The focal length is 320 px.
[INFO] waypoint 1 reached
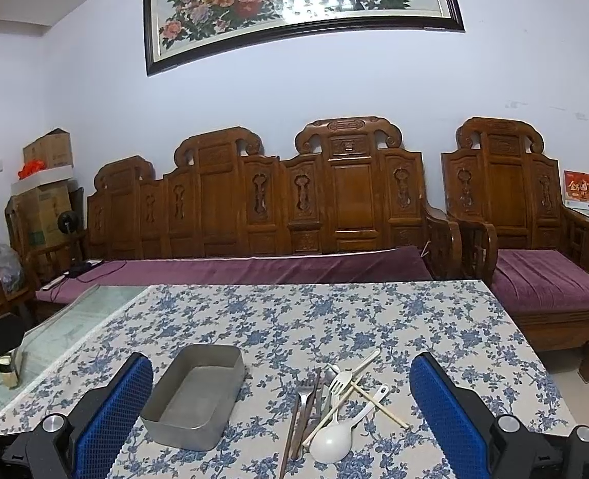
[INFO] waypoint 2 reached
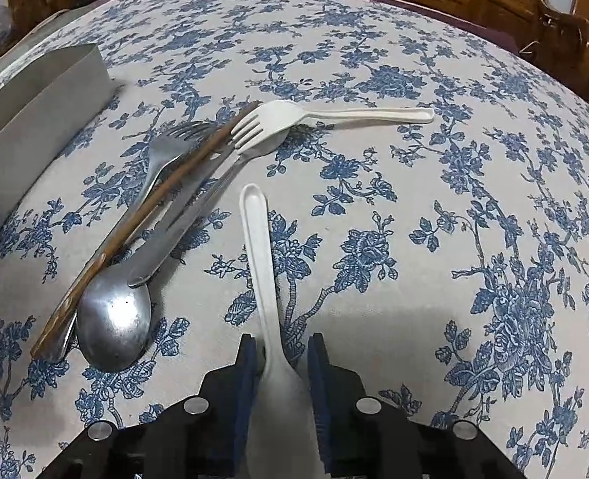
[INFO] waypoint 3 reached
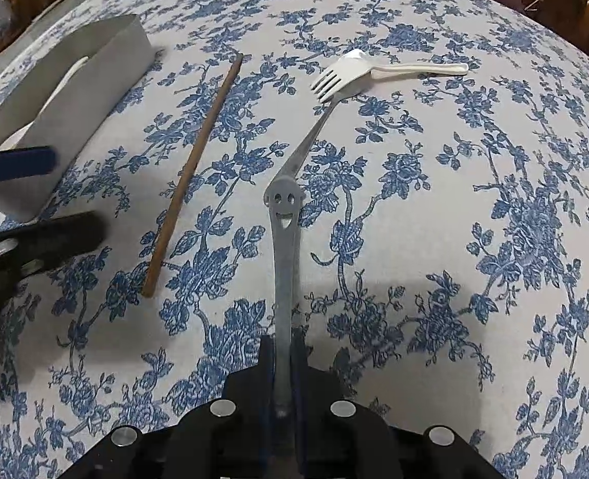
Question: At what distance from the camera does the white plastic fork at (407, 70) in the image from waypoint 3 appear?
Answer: about 0.216 m

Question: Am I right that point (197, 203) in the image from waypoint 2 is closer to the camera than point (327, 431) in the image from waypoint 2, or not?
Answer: no

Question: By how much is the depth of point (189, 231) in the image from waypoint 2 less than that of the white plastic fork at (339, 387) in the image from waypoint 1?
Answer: 0.324 m

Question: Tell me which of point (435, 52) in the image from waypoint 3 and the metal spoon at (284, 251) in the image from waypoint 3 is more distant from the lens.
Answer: point (435, 52) in the image from waypoint 3

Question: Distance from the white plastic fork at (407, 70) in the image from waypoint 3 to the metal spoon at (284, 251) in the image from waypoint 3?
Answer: about 0.183 m

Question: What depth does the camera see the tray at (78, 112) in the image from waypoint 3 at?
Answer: about 0.193 m

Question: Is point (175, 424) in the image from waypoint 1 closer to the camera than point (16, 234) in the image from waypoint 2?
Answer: no

